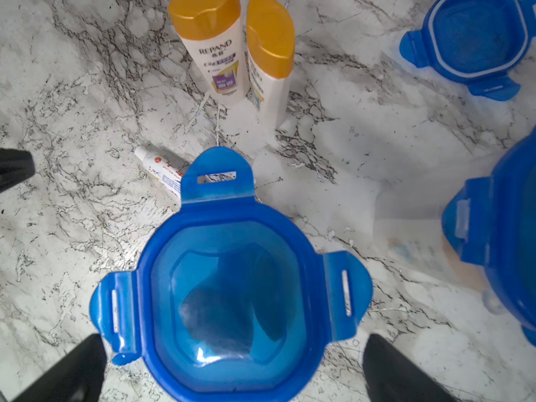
The white bottle at column 204, row 5: lateral and vertical shift needed to align the TCP? Give it in cm. Roughly is fine. Positive means right and up. -2, 11
How much more must the gripper move forward for its fingers to be level with the white bottle at column 204, row 5? Give it in cm. Roughly is fine. 12
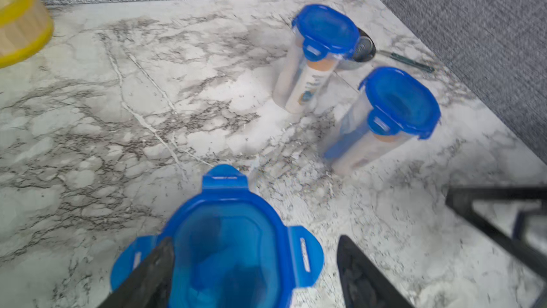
The blue lid at column 329, row 32: lateral and vertical shift needed to align the TCP? Give it in cm. Roughly is fine. Positive means right and up. 10, 6
How much more must the gripper move forward for its fingers to be level with the blue lid at column 329, row 32? Give it in cm. Roughly is fine. 23
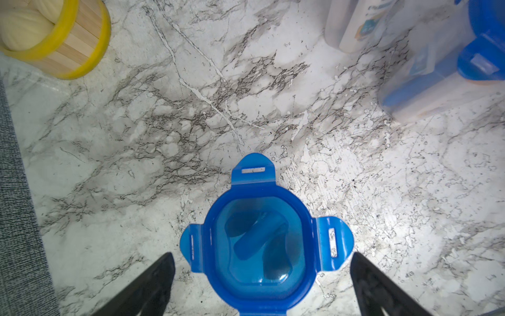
The basket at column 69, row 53: lateral and vertical shift needed to align the TCP? Give it in cm. Roughly is fine. Use signs: + is right and up. -30, 10
How much more must the gripper move forward for its fingers to be level with the blue lid at column 260, row 249? Give it in cm. Roughly is fine. 2
